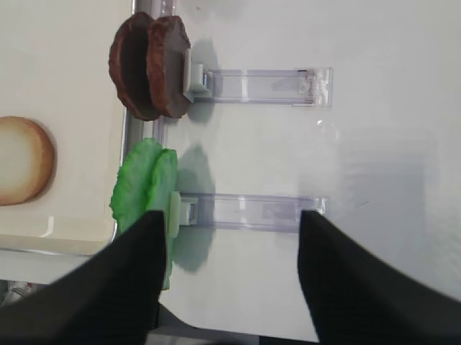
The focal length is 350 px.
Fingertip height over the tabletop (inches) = 8.8
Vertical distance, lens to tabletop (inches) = 13.6
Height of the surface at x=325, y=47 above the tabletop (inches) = 0.0
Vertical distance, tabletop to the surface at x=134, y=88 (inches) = 2.9
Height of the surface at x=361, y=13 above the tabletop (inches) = 0.0
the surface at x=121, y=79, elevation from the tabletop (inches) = 3.5
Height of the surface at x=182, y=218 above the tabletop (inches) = 1.7
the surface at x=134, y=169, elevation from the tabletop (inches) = 4.4
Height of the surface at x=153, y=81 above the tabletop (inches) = 3.5
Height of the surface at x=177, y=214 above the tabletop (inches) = 2.3
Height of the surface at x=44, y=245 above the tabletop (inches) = 0.6
